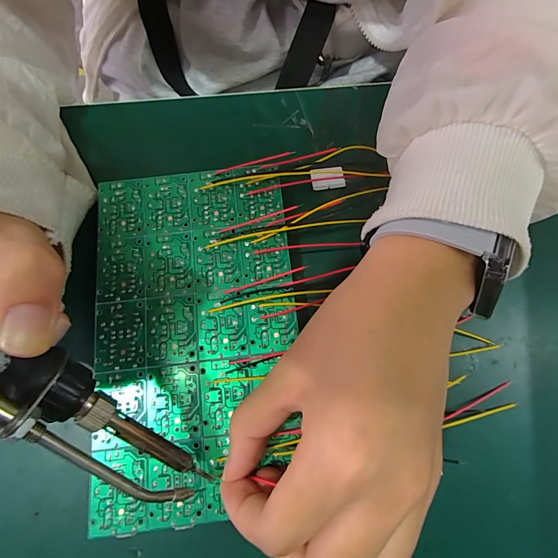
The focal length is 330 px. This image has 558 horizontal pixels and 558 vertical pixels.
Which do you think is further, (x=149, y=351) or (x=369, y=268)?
(x=149, y=351)

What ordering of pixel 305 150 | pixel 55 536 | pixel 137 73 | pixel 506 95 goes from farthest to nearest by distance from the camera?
pixel 55 536, pixel 137 73, pixel 305 150, pixel 506 95

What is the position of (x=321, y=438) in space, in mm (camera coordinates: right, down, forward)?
(13, 48, 99)

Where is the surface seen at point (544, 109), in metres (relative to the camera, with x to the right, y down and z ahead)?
(0.105, -0.067, 0.129)

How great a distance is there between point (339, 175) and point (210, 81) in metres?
0.168

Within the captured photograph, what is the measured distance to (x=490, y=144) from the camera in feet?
0.461

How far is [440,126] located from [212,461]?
0.187 metres

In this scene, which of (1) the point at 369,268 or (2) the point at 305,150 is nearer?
(1) the point at 369,268

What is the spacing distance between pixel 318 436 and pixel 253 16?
29.9cm

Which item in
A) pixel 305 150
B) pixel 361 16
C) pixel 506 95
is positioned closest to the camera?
pixel 506 95

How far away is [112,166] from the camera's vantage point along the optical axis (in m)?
0.208

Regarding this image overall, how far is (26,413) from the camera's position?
0.094 m

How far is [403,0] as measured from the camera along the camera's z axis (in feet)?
0.820

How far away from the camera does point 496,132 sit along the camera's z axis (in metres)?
0.140

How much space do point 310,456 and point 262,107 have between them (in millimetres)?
204

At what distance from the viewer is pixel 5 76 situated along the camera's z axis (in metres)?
0.177

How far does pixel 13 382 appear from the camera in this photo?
0.099 m

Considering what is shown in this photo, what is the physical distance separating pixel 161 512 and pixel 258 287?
11.1cm

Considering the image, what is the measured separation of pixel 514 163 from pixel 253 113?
0.493 feet

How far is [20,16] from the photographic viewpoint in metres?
0.206

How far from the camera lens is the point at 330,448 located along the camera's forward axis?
96mm

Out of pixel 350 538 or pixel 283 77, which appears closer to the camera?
pixel 350 538

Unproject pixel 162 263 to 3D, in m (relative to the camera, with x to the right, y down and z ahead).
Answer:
(-0.062, -0.008, 0.176)
